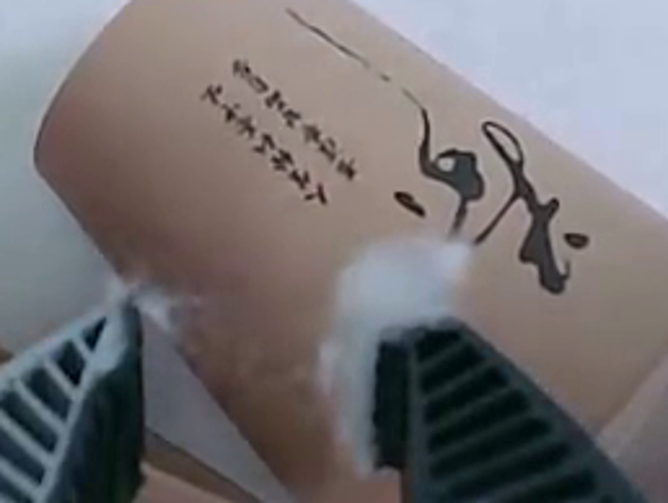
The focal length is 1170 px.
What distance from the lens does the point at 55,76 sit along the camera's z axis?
208 millimetres

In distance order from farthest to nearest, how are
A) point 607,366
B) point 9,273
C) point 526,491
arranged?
point 9,273 → point 607,366 → point 526,491

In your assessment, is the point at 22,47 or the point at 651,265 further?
the point at 22,47

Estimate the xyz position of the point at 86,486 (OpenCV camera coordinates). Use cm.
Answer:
(-2.3, 2.2, 11.0)

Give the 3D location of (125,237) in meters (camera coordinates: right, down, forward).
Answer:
(-0.029, -0.002, 0.164)

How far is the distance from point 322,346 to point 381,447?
16mm

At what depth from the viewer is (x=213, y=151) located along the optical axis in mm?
154

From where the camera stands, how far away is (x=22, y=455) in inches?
4.20

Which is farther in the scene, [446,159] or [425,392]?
[446,159]

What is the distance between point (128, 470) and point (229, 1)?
6.8 cm

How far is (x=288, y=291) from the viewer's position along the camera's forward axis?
15.1 cm

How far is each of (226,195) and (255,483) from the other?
0.07 metres

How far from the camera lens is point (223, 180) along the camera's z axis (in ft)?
0.50

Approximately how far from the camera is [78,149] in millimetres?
163

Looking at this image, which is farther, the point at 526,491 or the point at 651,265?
the point at 651,265

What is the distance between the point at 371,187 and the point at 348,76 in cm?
1.7

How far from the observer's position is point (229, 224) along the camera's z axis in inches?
6.03

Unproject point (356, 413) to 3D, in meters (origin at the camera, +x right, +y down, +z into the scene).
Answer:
(0.003, 0.020, 0.149)

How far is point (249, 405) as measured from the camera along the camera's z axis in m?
0.16

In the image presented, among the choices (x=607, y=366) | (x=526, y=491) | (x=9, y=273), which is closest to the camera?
(x=526, y=491)

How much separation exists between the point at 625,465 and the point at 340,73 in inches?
2.33

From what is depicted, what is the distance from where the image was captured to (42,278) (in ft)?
0.66

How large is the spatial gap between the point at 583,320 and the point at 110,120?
6.7 centimetres
